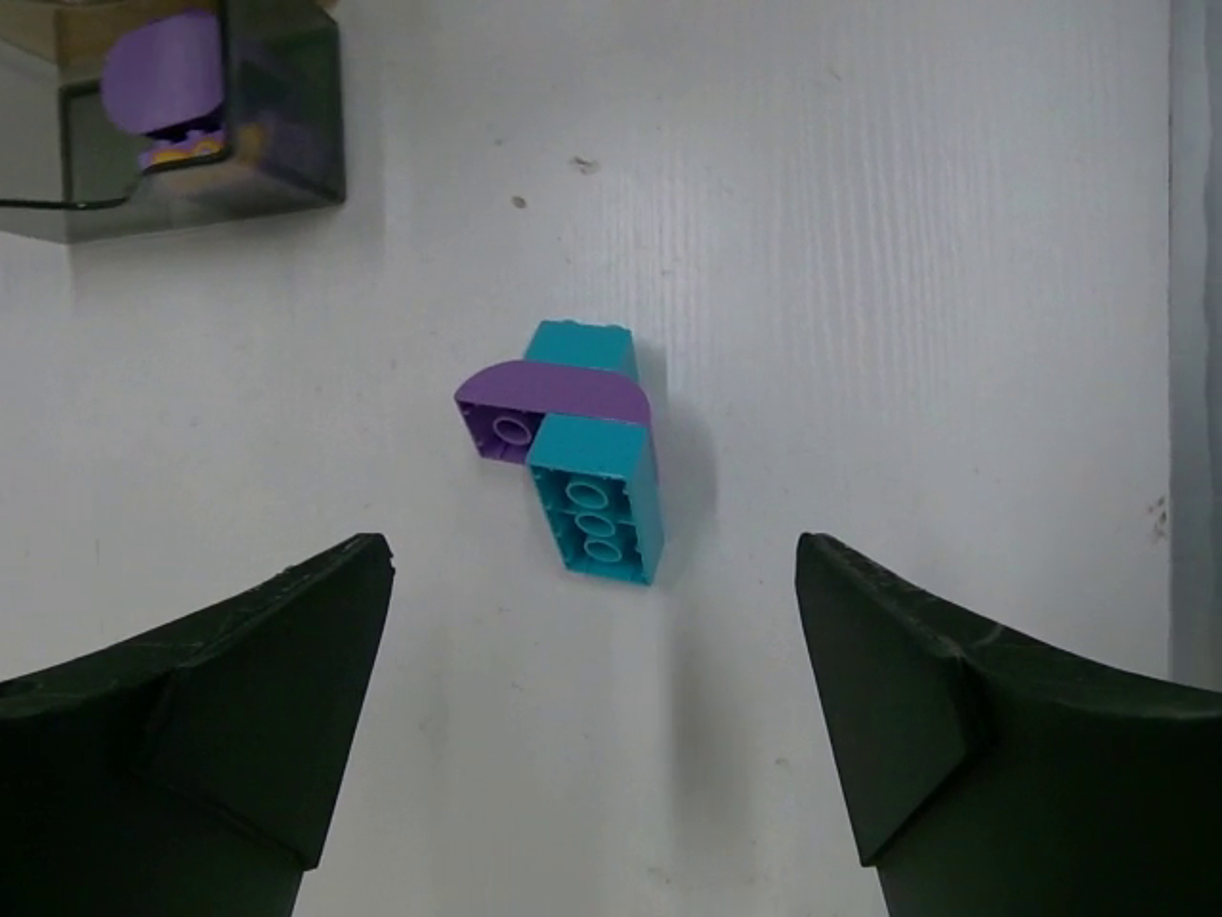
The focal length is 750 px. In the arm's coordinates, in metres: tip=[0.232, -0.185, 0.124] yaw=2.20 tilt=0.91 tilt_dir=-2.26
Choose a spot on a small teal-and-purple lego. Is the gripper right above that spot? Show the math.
Small teal-and-purple lego: pixel (562, 411)
Going straight down, the gripper lands at: (705, 508)
Gap right in the picture ≈ -0.032 m
Gap up in the picture ≈ 0.032 m
Picture right, in the arm's axes = (cos(yaw), sin(yaw)) = (cos(2.20), sin(2.20)) = (-0.589, 0.808)
Picture up, in the arm's axes = (-sin(yaw), cos(yaw)) = (-0.808, -0.589)
Move = gap right · picture right + gap up · picture up = -0.032 · (-0.589, 0.808) + 0.032 · (-0.808, -0.589) = (-0.007, -0.045) m
New position = tip + move = (0.232, -0.185) + (-0.007, -0.045) = (0.225, -0.230) m
Length of the move = √((-0.007)² + (-0.045)²) = 0.046 m
Lined up (within 0.02 m)? 0.046 ≥ 0.02, so no
